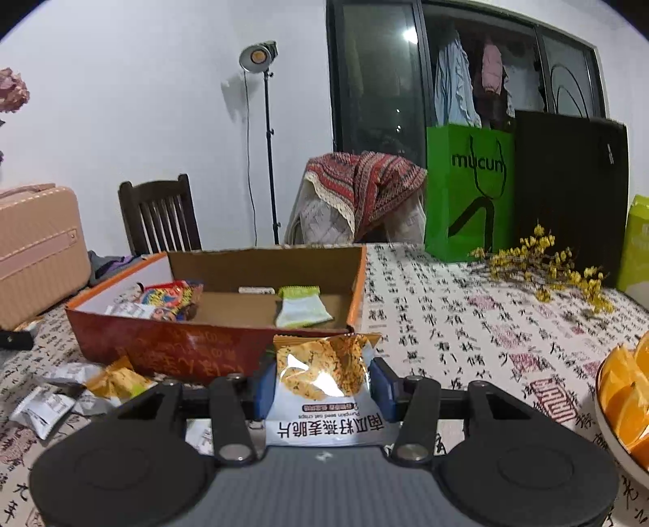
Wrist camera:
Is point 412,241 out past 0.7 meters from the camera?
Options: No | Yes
Yes
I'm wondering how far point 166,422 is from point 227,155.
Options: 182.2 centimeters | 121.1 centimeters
182.2 centimeters
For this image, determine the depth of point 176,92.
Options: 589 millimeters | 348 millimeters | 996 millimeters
996 millimeters
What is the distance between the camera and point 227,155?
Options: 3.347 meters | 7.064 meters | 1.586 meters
1.586 meters
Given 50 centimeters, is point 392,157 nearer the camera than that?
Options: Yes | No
No
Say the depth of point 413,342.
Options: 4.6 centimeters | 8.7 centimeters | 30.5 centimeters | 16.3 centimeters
30.5 centimeters
